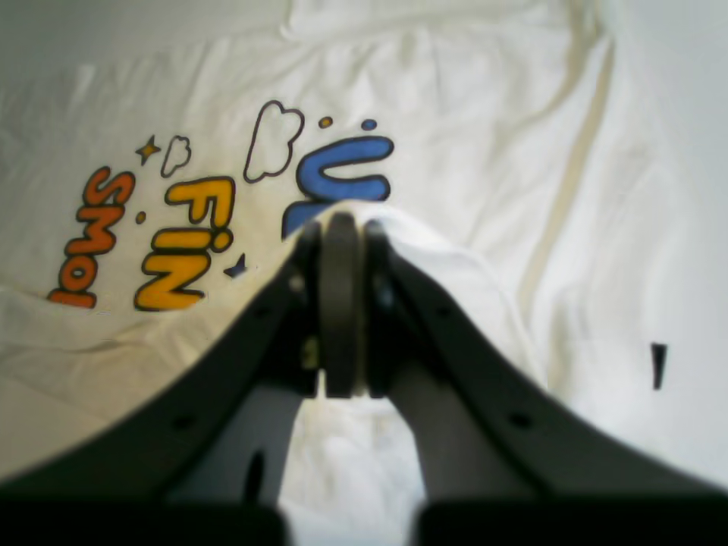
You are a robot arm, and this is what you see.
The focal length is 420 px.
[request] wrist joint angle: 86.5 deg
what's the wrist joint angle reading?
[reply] 86.5 deg
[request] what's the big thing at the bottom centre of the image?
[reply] the gripper
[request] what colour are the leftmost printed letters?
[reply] They're orange-red with dark outlines.
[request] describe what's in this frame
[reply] A dark gripper is over a rumpled white piece of fabric printed with colourful cartoon lettering, clouds and stars, lying on a pale surface.
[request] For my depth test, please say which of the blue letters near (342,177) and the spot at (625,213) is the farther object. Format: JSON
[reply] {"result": "blue letters near (342,177)"}
